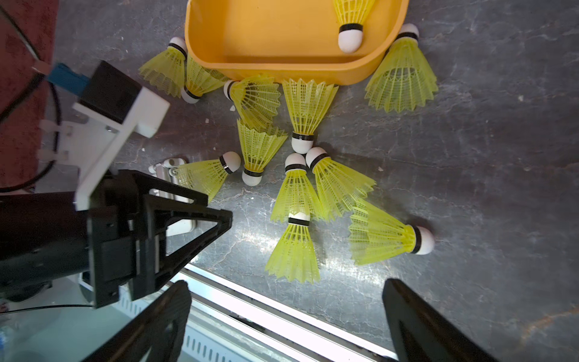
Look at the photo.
The lateral correction needed for the shuttlecock at 401,86 is to the right.
In the pointing direction, the distance still to close between the jaws and the shuttlecock at 401,86 is 6.2 inches.
Seen from the hand camera, aiming at the shuttlecock at 401,86 calls for a shift up.
